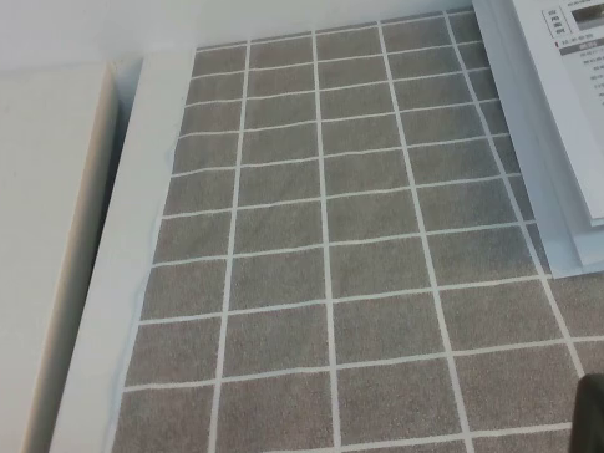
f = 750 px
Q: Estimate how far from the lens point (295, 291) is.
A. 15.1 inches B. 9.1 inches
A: A. 15.1 inches
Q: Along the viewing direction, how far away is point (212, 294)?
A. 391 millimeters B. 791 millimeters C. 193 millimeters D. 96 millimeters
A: A. 391 millimeters
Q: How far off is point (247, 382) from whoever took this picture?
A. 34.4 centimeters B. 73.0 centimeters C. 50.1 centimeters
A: A. 34.4 centimeters
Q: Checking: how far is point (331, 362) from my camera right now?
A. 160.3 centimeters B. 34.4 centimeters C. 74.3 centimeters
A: B. 34.4 centimeters
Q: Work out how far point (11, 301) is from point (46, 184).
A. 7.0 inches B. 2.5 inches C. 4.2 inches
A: C. 4.2 inches
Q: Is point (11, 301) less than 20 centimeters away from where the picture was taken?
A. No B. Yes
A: A. No
